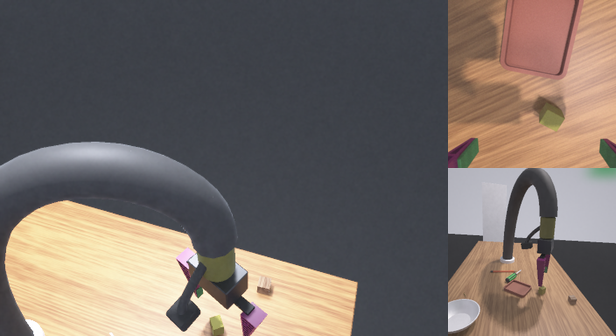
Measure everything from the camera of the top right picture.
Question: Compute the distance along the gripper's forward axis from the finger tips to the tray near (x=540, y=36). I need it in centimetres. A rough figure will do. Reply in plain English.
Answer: The approach depth from the fingertips to the tray near (x=540, y=36) is about 7 cm.

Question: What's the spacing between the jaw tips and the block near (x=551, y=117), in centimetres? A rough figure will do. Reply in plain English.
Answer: From the fingertips, the distance to the block near (x=551, y=117) comes to 5 cm.

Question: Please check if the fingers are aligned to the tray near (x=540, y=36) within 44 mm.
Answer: Nope

